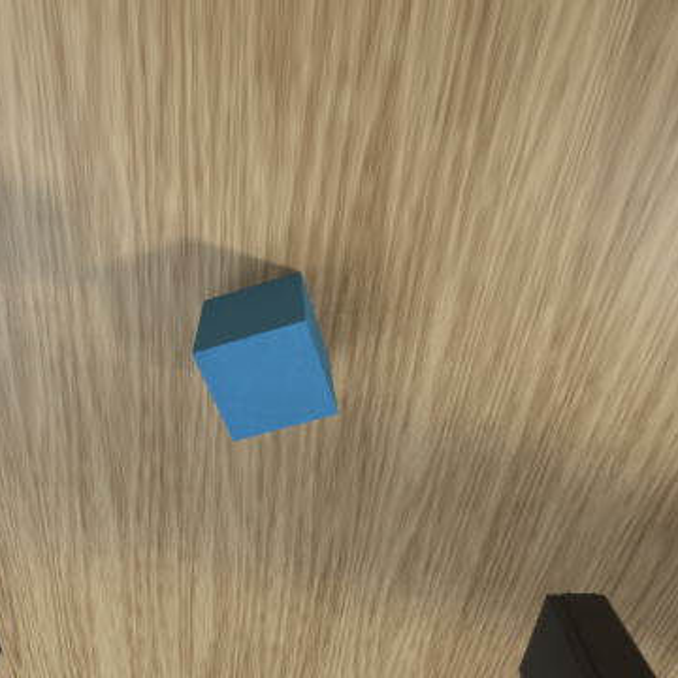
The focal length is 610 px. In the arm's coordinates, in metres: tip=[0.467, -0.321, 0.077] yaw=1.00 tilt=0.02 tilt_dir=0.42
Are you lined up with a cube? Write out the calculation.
Cube: pixel (264, 358)
Going straight down, the gripper lands at: (263, 396)
Error right in the picture: about 0.000 m
Error up in the picture: about 0.012 m
Picture right, in the arm's axes = (cos(yaw), sin(yaw)) = (cos(1.00), sin(1.00)) = (0.540, 0.841)
Picture up, in the arm's axes = (-sin(yaw), cos(yaw)) = (-0.841, 0.540)
Move = error right * picture right + error up * picture up = 0.000 * (0.540, 0.841) + 0.012 * (-0.841, 0.540) = (-0.010, 0.006) m
New position = tip + move = (0.467, -0.321) + (-0.010, 0.006) = (0.457, -0.315) m
Length of the move = sqrt((-0.010)^2 + 0.006^2) = 0.012 m
Lined up (within 0.02 m)? 0.012 < 0.02, so yes
